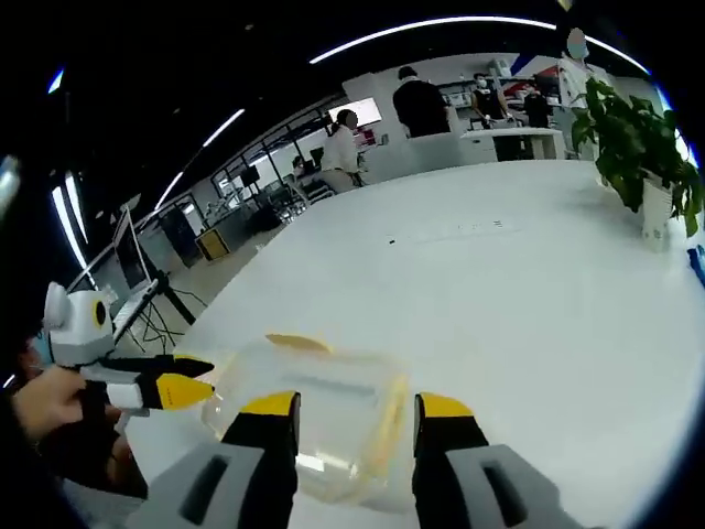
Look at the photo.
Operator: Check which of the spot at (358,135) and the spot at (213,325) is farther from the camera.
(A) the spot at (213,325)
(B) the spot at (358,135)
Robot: B
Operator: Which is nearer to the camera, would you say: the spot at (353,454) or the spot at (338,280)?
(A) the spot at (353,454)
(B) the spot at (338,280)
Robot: A
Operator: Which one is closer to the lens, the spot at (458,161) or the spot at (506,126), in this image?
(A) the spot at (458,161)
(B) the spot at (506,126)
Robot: A
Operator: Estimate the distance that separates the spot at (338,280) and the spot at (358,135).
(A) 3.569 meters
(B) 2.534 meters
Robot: B
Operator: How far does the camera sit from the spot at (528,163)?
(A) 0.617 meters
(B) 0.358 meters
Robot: A
